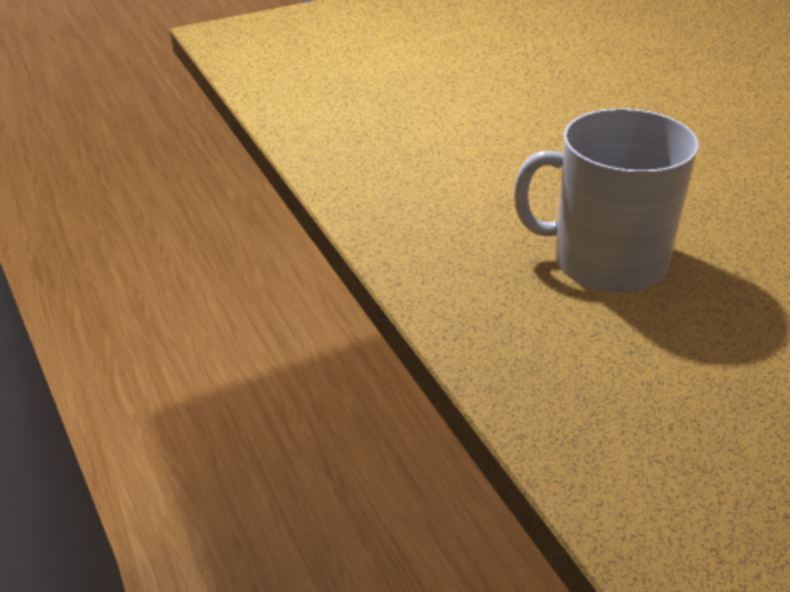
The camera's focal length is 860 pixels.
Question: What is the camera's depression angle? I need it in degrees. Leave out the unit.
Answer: 39

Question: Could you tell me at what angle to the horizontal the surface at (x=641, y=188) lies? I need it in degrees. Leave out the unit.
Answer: 89

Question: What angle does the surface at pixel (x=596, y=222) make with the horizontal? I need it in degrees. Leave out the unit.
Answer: 88

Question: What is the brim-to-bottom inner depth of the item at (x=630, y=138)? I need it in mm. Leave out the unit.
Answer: 93

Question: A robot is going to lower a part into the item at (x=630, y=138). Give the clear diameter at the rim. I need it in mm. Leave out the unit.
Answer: 82

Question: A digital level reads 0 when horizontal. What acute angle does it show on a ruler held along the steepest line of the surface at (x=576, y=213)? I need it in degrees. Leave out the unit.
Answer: 88

